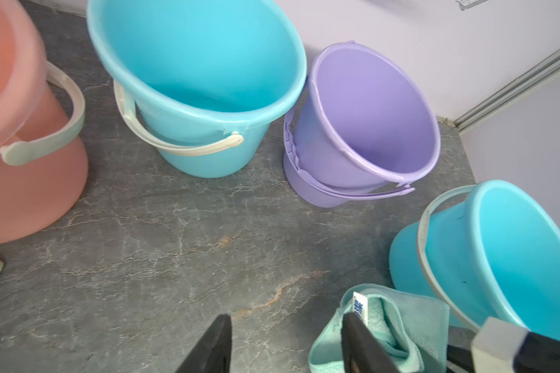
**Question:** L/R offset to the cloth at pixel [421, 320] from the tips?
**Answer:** Approximately 141 mm to the right.

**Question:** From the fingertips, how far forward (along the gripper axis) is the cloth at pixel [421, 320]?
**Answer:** 90 mm from the fingertips.

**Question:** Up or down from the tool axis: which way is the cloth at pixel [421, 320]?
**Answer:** It's down.

